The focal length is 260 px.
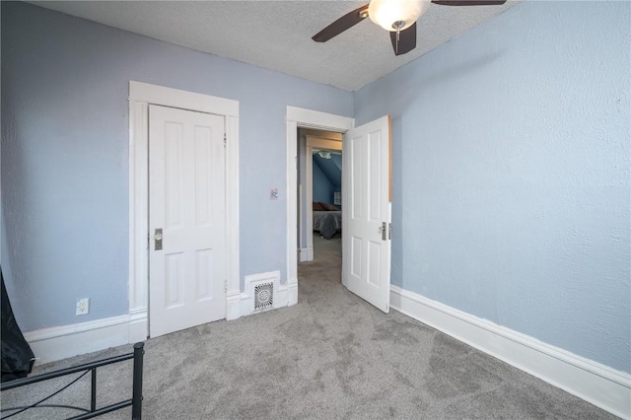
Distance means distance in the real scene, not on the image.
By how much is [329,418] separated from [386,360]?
0.67m

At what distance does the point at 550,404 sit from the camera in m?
1.53

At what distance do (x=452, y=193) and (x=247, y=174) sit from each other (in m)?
1.92

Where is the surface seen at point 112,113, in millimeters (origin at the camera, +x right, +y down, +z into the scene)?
(-1616, -767, 2092)

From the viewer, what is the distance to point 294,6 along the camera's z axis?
184cm

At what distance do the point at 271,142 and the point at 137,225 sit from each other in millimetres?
1448

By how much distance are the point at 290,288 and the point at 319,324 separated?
1.94 ft

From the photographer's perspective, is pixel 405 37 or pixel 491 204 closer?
pixel 405 37

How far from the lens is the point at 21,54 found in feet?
5.99

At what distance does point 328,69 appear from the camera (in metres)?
2.74

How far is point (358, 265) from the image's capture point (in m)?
3.10

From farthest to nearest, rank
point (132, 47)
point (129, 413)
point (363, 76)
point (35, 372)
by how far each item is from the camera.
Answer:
point (363, 76)
point (132, 47)
point (35, 372)
point (129, 413)

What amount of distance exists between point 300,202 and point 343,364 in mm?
3154

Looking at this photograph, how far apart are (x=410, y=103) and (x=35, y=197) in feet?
10.5

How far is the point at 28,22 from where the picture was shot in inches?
72.6

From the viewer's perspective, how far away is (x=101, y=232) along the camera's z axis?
2.07 m

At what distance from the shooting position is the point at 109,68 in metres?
2.07

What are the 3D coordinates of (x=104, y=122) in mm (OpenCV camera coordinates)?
(-1663, -686, 2062)

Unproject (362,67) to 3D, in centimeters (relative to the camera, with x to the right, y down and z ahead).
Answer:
(48, -147, 271)

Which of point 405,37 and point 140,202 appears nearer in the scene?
point 405,37

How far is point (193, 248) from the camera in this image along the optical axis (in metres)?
2.41

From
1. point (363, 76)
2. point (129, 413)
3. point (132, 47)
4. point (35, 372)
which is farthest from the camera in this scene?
point (363, 76)

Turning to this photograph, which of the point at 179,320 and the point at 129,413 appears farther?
the point at 179,320
